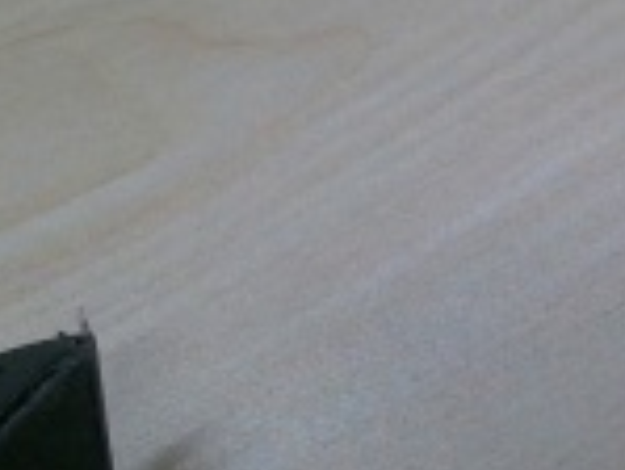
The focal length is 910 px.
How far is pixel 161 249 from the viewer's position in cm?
11.9

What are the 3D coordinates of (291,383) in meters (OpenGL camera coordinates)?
(-0.002, -0.017, -0.106)

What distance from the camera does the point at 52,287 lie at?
118 mm

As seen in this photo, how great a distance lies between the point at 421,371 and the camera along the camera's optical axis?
10.4cm

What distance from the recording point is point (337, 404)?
104 mm

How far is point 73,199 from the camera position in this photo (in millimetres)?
125

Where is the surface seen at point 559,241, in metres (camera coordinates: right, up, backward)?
(0.031, -0.001, -0.110)

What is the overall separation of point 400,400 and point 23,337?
0.05m

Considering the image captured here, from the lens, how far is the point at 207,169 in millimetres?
124

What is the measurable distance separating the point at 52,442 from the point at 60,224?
0.156 feet

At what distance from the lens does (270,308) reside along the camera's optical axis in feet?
0.37

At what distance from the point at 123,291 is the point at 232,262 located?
1.4 centimetres

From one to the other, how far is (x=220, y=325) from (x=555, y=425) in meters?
0.04

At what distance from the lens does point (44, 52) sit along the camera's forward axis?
0.455 feet

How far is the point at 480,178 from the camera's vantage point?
11.7 centimetres

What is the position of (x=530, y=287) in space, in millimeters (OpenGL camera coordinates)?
(26, -6, -108)

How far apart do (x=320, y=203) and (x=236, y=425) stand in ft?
0.10
